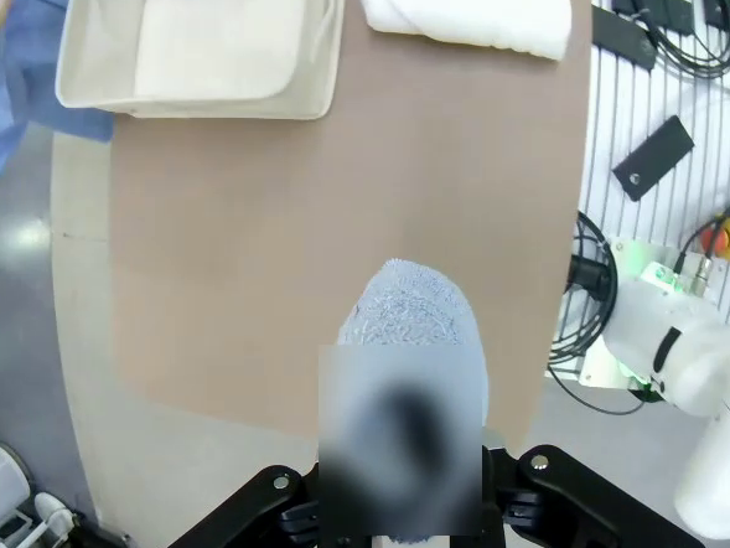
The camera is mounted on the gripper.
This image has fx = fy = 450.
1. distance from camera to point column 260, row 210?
roughly 0.52 metres
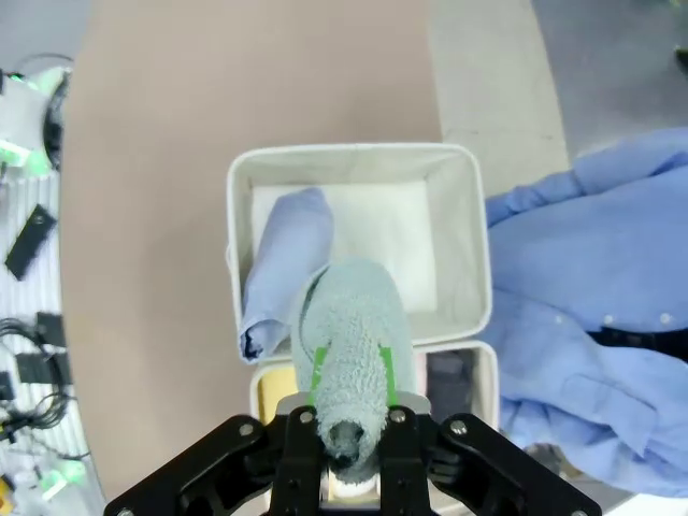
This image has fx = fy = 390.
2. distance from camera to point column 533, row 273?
roughly 0.53 metres
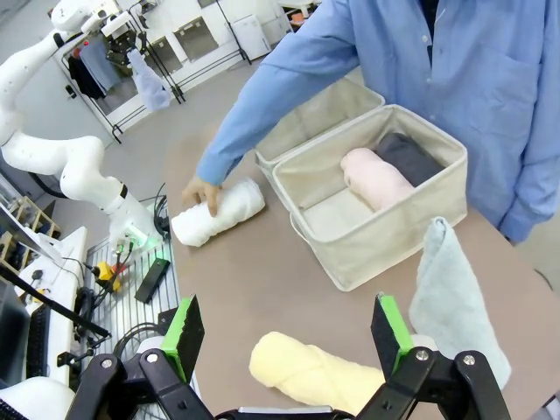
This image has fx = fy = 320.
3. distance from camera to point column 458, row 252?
roughly 0.30 metres
